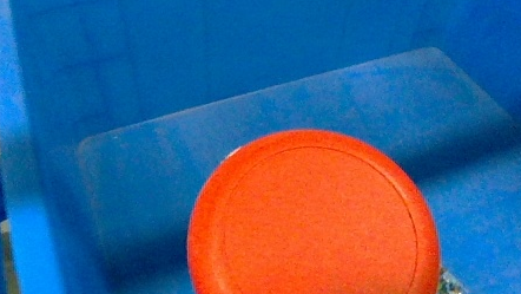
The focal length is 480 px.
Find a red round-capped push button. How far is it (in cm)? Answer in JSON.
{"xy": [316, 250], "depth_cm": 6.4}
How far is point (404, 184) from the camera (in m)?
0.069
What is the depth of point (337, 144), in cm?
7.0
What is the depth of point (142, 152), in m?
0.413
